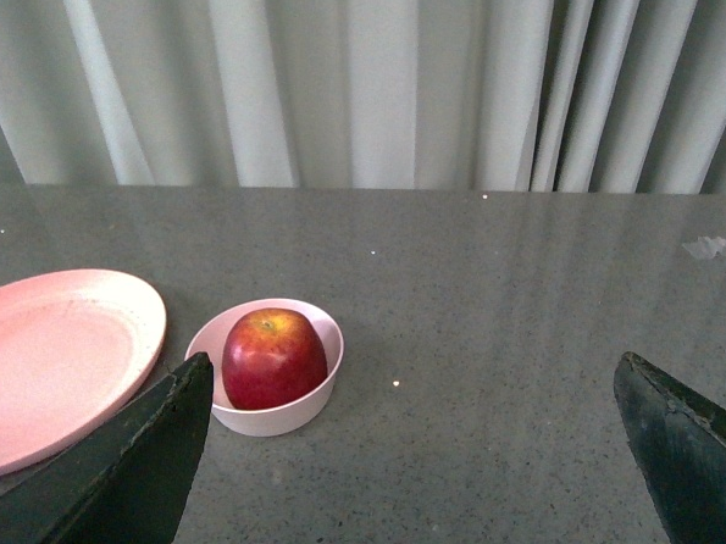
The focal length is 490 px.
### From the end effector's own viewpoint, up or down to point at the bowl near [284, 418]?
It has to go down to point at the bowl near [284, 418].

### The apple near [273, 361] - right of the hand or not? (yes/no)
no

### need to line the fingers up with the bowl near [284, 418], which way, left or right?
Hmm, left.

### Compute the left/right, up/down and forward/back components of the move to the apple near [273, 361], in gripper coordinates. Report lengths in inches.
The TCP reaches the apple near [273, 361] after a tool-frame translation of 3.1 in to the left, 6.5 in down and 7.2 in forward.

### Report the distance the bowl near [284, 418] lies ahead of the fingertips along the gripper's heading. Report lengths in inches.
6.7 in more.

